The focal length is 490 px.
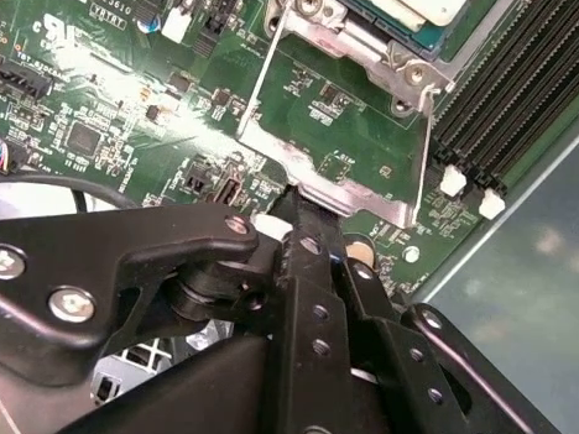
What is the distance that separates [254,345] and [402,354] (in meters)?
0.029

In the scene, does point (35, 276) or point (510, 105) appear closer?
point (35, 276)

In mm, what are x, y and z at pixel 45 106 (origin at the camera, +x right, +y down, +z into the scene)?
(-93, -42, 184)

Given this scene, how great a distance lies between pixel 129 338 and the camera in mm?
94

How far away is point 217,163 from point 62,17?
2.94 inches

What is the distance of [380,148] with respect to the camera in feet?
0.654

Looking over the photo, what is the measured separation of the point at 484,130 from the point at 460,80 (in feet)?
0.073

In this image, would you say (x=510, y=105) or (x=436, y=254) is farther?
(x=436, y=254)

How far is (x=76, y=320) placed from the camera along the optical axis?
66 mm

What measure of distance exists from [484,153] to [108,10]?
14.9 cm

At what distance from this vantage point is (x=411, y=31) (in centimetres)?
17.2

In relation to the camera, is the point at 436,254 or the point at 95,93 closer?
the point at 95,93

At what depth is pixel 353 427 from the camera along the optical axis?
0.068m

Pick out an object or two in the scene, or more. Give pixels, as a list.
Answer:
- cover (368, 193)

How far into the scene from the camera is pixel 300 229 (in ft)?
0.459

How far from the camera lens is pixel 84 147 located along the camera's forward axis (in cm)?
19.2

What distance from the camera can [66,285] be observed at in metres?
0.070

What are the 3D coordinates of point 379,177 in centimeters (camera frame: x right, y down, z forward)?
(3.7, -1.6, 20.5)
